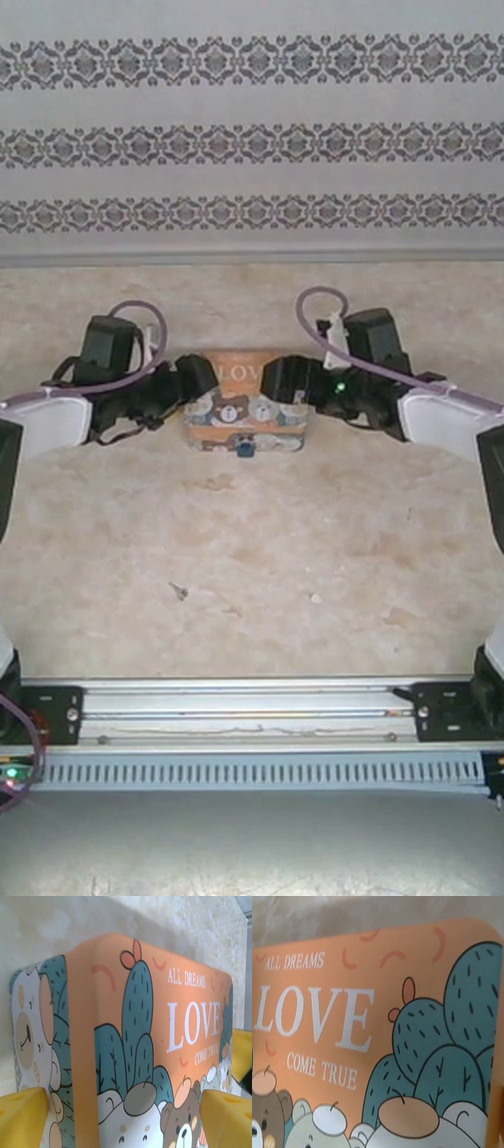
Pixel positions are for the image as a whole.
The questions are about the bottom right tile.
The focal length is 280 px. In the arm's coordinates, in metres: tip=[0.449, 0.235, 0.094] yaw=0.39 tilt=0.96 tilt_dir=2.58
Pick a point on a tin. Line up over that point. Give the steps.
Tin: pixel (355, 1008)
Going straight down, the gripper lands at: (382, 1102)
Offset right in the image ≈ -0.012 m
Offset up in the image ≈ 0.035 m
Image right, in the arm's axes = (cos(yaw), sin(yaw)) = (cos(0.39), sin(0.39)) = (0.925, 0.380)
Image up, in the arm's axes = (-sin(yaw), cos(yaw)) = (-0.380, 0.925)
Move = offset right · image right + offset up · image up = -0.012 · (0.925, 0.380) + 0.035 · (-0.380, 0.925) = (-0.024, 0.028) m
Goal = tip + move = (0.449, 0.235) + (-0.024, 0.028) = (0.425, 0.263) m
Length of the move = √((-0.024)² + 0.028²) = 0.037 m
Already lined up (within 0.02 m)? 0.037 ≥ 0.02, so no
